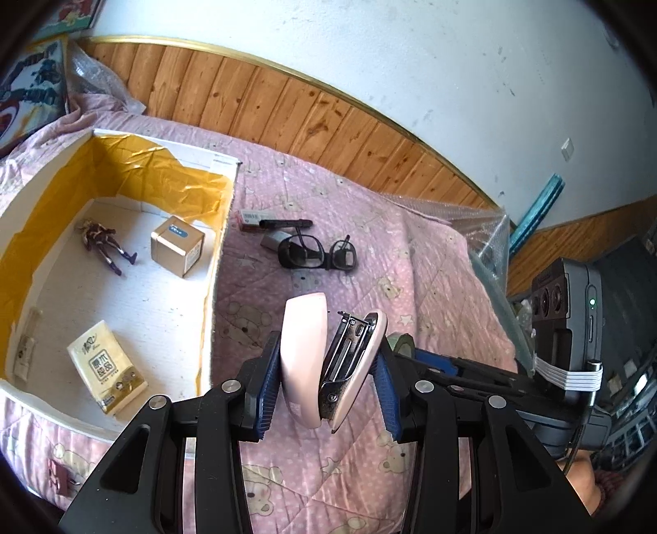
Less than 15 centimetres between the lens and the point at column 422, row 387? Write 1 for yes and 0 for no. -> 1
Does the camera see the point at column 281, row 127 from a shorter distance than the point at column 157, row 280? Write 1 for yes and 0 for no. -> 0
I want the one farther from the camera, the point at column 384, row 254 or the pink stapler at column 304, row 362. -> point at column 384, row 254
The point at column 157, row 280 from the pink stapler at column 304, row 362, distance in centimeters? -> 24.6
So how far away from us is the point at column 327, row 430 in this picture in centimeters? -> 23.7
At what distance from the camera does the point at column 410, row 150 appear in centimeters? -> 68.2
